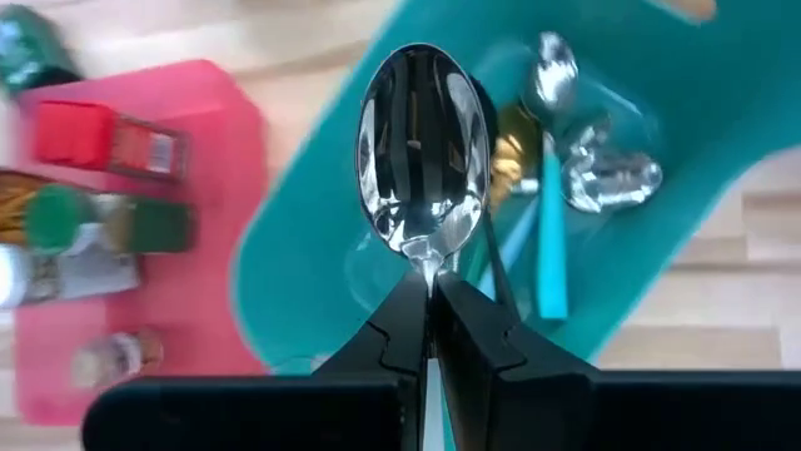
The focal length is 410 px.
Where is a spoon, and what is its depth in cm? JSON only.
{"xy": [423, 137], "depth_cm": 10.3}
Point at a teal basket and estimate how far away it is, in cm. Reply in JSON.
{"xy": [693, 82], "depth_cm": 24.0}
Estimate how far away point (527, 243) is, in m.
0.284
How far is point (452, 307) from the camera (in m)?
0.082
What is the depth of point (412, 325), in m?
0.073
